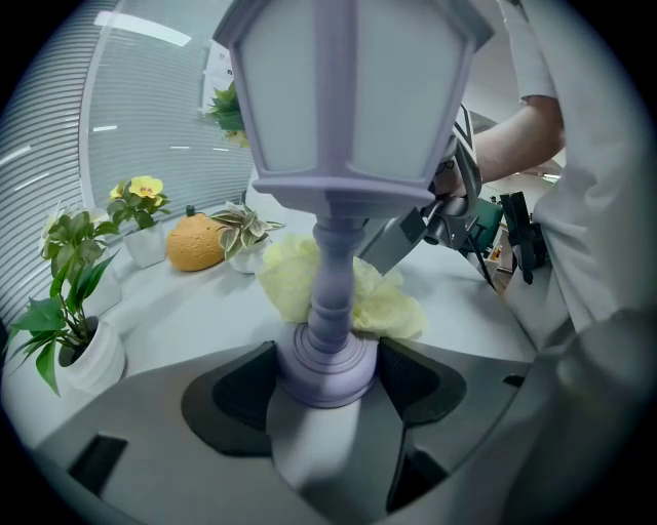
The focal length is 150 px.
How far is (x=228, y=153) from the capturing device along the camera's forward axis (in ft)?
2.31

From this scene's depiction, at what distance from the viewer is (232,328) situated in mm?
116

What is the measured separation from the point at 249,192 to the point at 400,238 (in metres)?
0.34

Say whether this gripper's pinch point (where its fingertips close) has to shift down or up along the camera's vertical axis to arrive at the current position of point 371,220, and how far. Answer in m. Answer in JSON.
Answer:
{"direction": "up", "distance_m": 0.079}

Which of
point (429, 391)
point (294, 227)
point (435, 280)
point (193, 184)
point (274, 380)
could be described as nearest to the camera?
point (429, 391)

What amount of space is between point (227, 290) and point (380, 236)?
0.17 meters

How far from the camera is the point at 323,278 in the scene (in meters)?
0.06

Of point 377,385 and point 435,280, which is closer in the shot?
point 377,385

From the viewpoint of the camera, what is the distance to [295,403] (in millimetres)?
63

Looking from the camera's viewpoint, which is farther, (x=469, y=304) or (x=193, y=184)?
(x=193, y=184)

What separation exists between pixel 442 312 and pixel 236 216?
25.3 centimetres

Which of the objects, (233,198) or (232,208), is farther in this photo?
(233,198)

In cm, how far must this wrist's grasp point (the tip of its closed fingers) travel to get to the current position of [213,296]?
14.2

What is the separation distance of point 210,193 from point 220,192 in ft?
0.21

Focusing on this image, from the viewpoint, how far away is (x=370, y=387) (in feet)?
0.26

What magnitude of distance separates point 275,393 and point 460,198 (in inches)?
7.70

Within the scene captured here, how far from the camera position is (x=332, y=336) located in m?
0.07

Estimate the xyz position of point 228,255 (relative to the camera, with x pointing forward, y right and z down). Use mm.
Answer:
(138, -99, -8)

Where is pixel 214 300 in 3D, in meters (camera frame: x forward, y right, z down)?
(0.142, -0.123, 0.040)

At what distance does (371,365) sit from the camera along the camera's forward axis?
0.08 m

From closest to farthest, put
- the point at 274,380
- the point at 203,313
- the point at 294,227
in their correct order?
the point at 274,380 → the point at 203,313 → the point at 294,227

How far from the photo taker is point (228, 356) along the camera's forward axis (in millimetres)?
57

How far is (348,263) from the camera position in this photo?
0.06 metres

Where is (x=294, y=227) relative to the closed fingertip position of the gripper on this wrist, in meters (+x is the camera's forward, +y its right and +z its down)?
(0.263, -0.094, -0.144)

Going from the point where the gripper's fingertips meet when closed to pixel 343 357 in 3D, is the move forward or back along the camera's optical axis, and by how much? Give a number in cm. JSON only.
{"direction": "back", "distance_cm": 3.6}

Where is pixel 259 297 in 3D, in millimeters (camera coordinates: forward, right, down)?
(152, -73, 36)

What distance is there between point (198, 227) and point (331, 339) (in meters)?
0.23
